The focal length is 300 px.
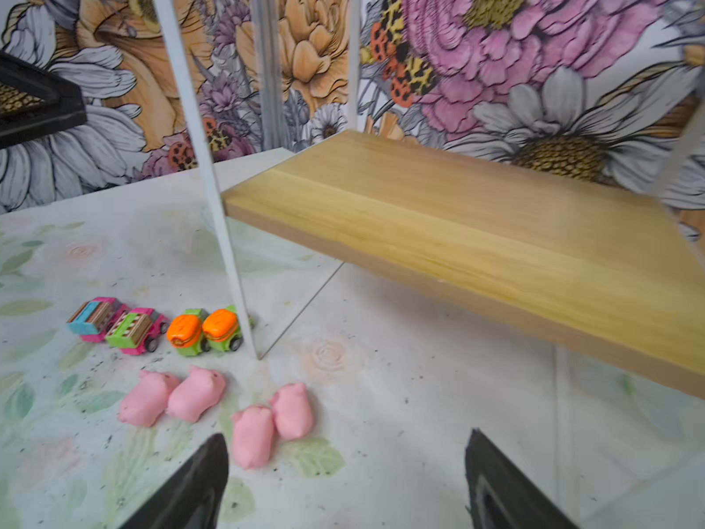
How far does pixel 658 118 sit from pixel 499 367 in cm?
29.9

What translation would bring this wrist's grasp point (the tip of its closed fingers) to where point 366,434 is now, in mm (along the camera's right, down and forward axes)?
(15, 82, 157)

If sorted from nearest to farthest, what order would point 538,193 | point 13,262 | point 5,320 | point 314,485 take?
point 314,485 < point 538,193 < point 5,320 < point 13,262

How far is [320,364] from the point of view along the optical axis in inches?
11.69

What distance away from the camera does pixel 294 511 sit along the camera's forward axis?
0.671 ft

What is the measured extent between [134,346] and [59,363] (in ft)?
0.26

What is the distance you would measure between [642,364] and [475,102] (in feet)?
1.37

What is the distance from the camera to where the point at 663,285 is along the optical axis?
0.16 m

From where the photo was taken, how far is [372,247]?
169 millimetres

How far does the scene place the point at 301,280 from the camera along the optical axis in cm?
39.1

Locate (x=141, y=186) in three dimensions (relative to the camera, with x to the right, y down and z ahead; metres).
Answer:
(-0.400, -0.137, 0.561)

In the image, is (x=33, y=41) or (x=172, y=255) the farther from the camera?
(x=33, y=41)

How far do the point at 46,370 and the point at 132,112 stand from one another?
494mm

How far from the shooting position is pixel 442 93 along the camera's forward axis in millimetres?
477

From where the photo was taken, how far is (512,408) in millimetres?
275

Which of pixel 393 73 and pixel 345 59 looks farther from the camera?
pixel 345 59

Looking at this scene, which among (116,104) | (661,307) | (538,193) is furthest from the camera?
(116,104)

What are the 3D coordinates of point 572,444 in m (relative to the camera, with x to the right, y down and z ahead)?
(0.191, 0.147, 0.254)

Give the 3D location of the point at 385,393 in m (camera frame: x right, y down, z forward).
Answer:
(0.031, 0.116, 0.278)

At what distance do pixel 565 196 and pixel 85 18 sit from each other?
2.355 feet

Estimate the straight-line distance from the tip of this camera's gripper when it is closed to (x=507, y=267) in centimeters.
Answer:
12.4

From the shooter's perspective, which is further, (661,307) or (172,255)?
(172,255)

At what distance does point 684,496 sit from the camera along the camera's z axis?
9.09 inches

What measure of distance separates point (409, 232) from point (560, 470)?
0.749 ft

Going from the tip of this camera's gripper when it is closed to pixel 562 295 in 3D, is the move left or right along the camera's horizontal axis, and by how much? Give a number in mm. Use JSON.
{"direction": "right", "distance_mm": 107}

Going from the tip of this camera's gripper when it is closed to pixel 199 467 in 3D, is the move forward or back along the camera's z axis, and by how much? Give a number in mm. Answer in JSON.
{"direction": "back", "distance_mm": 17}

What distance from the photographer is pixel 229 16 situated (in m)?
0.63
